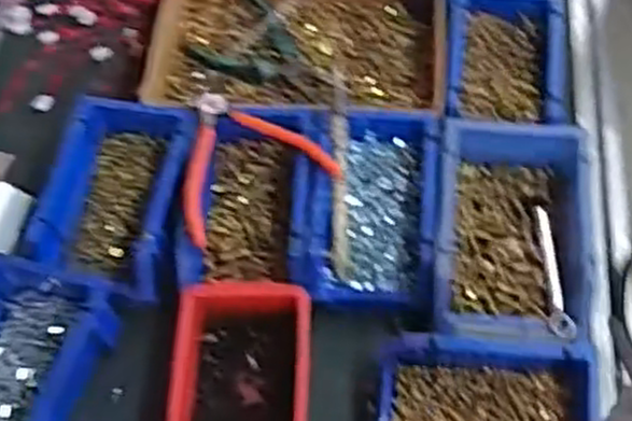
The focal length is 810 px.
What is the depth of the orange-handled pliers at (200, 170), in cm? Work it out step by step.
Edge pixels: (185, 173), (341, 173)
Physical size parallel to the image plane ≈ 12.9 cm
Apparent size = 341 - 185 = 156 px
Depth = focal length · physical size / apparent size = 810 · 12.9 / 156 = 67.0 cm
